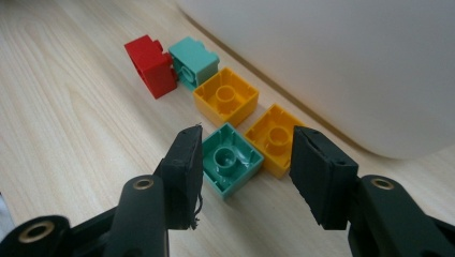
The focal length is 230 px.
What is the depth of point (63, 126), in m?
0.168
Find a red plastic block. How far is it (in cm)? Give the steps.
Position in the image: (152, 61)
Edge pixels: (140, 38), (168, 91)
Apparent span = √((168 - 140)² + (91 - 38)²) = 60 px
True span ≈ 4.1 cm
Depth = focal length · true span / apparent span = 230 · 4.1 / 60 = 15.7 cm
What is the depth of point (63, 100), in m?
0.179
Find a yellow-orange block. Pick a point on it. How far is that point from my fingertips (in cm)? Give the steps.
Where the fingertips would meet: pixel (245, 141), depth ≈ 11.2 cm
Yellow-orange block: pixel (226, 96), depth ≈ 15.9 cm
Ahead = object depth - fingertip depth = 15.9 - 11.2 = 4.7 cm
Right of the fingertips ≈ -0.9 cm
Down from the fingertips ≈ -2.8 cm
Straight-line distance = √(ahead² + right² + down²) = √(4.7² + (-0.9)² + (-2.8)²) = 5.5 cm
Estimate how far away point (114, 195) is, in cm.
14.4
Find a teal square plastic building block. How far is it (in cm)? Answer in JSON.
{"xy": [196, 61], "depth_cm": 15.4}
